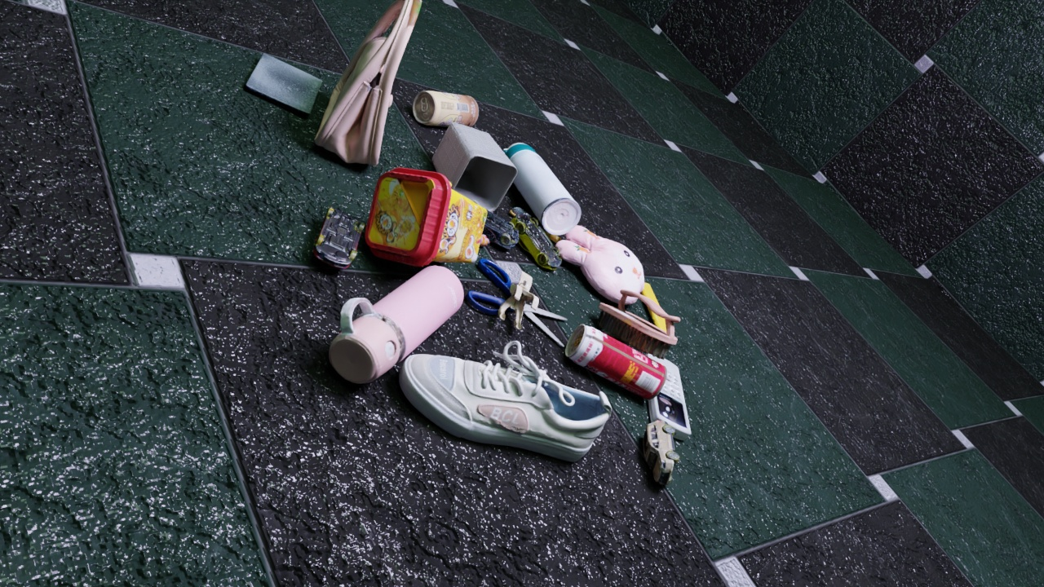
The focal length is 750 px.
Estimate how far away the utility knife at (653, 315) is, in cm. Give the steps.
Edge pixels: (644, 283), (666, 333)
Actual span parallel to the image plane ~ 9.0 cm
Apparent span = sqrt((666 - 644)**2 + (333 - 283)**2) = 55 px
Distance = focal length * actual span / apparent span = 750 * 9.0 / 55 = 122.7 cm
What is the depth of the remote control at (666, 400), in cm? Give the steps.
Edge pixels: (663, 358), (676, 433)
Actual span parallel to the image plane ~ 10.7 cm
Apparent span = sqrt((676 - 663)**2 + (433 - 358)**2) = 76 px
Distance = focal length * actual span / apparent span = 750 * 10.7 / 76 = 105.6 cm
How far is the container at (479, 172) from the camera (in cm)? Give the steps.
Edge pixels: (440, 141), (510, 185)
Actual span parallel to the image plane ~ 13.2 cm
Apparent span = sqrt((510 - 440)**2 + (185 - 141)**2) = 83 px
Distance = focal length * actual span / apparent span = 750 * 13.2 / 83 = 119.3 cm
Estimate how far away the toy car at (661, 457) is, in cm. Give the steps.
Edge pixels: (655, 420), (666, 485)
Actual span parallel to the image plane ~ 8.1 cm
Apparent span = sqrt((666 - 655)**2 + (485 - 420)**2) = 66 px
Distance = focal length * actual span / apparent span = 750 * 8.1 / 66 = 92.0 cm
